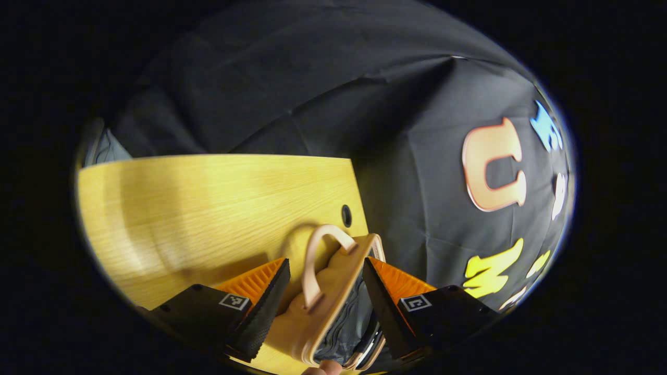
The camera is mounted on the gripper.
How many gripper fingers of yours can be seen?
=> Two of my gripper fingers are visible.
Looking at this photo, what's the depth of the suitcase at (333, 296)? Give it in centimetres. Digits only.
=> 11
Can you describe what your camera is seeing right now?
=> Between my two orange-and-black gripper fingers is a tan bag-like case with an arched handle on a yellowish wooden surface, with dark fabric behind it carrying colourful letters.
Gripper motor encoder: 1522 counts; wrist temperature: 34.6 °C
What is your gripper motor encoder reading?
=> 1522 counts
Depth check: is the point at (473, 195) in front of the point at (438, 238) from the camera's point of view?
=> Yes.
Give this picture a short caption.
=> Gripper reaching for a tan handled case
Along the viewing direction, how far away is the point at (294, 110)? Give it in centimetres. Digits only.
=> 40
